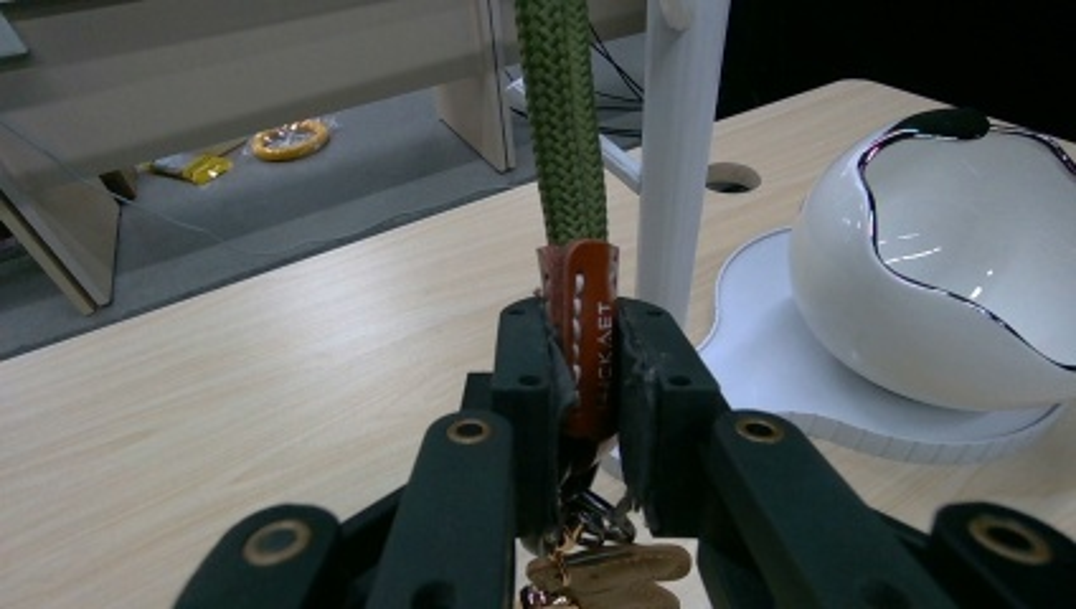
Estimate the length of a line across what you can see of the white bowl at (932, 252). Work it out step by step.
True size ~ 12.0 cm
Edges: (932, 112), (932, 402)
Size in the image = 402 - 112 = 290 px
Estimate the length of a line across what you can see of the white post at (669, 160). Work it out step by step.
True size ~ 1.9 cm
Edges: (644, 159), (707, 163)
Size in the image = sqrt((707 - 644)**2 + (163 - 159)**2) = 63 px
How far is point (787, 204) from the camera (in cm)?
41.0
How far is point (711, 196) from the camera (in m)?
0.423
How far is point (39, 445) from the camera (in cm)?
28.3
